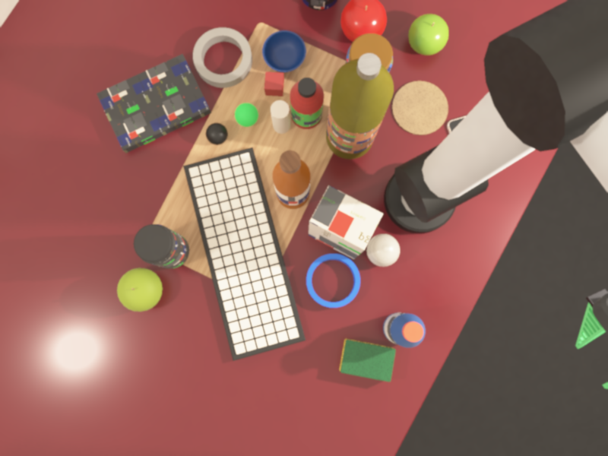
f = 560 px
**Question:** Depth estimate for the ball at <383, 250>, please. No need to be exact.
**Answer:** Its depth is about 95 cm.

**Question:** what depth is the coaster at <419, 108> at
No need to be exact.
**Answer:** Around 104 cm.

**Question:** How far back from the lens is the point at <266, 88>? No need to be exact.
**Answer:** It's about 101 cm away.

